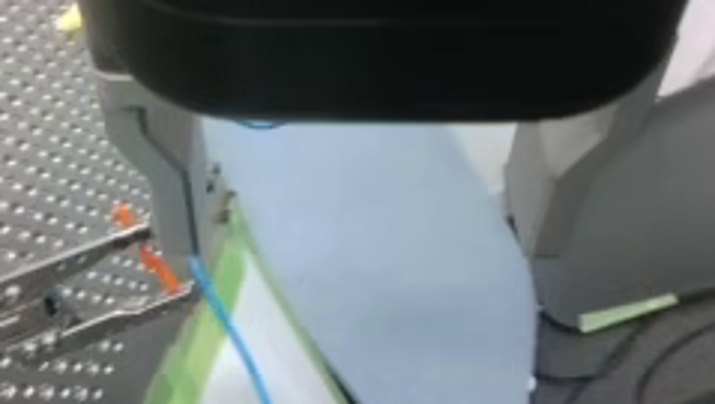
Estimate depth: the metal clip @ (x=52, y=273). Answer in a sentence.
In camera coordinates, the metal clip @ (x=52, y=273) has a depth of 257 millimetres.

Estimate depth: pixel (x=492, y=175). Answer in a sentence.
In camera coordinates, pixel (x=492, y=175) has a depth of 1513 millimetres.

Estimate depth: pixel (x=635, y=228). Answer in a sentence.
In camera coordinates, pixel (x=635, y=228) has a depth of 1292 millimetres.

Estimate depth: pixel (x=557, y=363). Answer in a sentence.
In camera coordinates, pixel (x=557, y=363) has a depth of 1231 millimetres.

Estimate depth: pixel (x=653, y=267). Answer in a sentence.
In camera coordinates, pixel (x=653, y=267) has a depth of 1251 millimetres.

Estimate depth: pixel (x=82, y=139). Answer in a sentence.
In camera coordinates, pixel (x=82, y=139) has a depth of 567 millimetres.

